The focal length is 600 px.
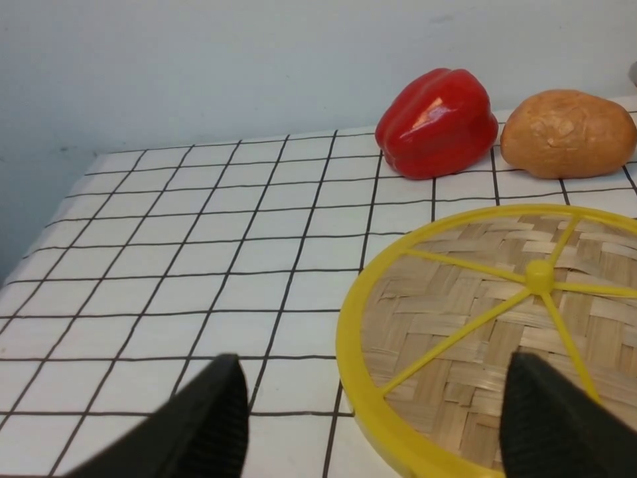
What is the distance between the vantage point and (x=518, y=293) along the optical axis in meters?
0.298

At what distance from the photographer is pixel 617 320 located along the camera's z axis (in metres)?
0.272

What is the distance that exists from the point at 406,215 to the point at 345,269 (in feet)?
0.235

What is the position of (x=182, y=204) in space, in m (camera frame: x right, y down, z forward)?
(-0.111, -0.028, 0.502)

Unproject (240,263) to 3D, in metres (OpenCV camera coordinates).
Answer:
(-0.055, 0.017, 0.425)

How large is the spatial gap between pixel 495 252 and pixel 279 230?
174mm

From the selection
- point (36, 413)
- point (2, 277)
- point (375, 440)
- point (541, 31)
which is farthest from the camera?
point (2, 277)

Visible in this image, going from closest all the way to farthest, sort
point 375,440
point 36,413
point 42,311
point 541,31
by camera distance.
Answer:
point 375,440
point 36,413
point 42,311
point 541,31

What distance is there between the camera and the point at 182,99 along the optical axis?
564 mm

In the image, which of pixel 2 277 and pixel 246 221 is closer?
pixel 246 221

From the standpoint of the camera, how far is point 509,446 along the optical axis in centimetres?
11.0

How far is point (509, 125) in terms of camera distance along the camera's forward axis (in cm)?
44.0

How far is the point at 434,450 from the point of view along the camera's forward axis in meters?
0.242

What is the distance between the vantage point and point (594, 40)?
1.637ft

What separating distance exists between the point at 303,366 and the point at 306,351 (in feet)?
0.037

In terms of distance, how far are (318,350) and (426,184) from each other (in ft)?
0.600

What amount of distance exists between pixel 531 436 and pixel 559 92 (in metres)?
0.386

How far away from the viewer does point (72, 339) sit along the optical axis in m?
0.390

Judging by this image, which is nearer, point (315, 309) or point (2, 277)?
point (315, 309)

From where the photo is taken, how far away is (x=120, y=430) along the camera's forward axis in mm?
323

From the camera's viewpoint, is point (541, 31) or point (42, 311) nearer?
point (42, 311)

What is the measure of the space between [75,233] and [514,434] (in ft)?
1.472

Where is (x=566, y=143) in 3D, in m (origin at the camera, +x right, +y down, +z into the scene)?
(0.174, -0.067, 0.410)
